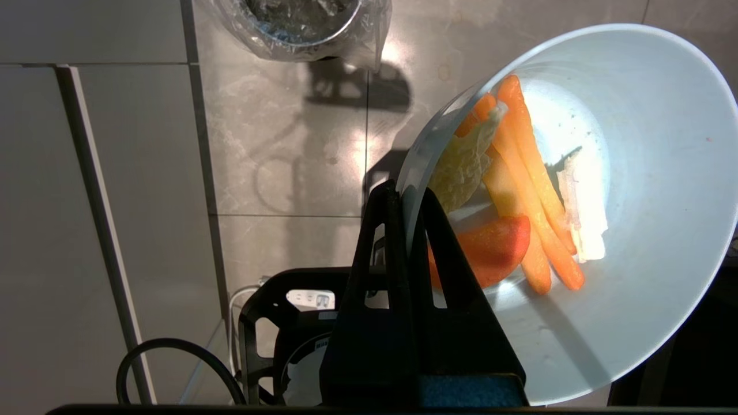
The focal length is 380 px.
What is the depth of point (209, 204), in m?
0.929
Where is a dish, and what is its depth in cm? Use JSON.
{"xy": [646, 230], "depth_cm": 19.3}
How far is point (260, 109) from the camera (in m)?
0.845
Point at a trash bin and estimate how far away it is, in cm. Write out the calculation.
Pixel: (299, 23)
Edge pixels: (231, 34), (387, 34)
Apparent size = 387 - 231 = 156 px
Actual size ~ 23.8 cm
Depth = focal length * actual size / apparent size = 380 * 23.8 / 156 = 58.0 cm
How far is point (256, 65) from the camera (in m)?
0.809
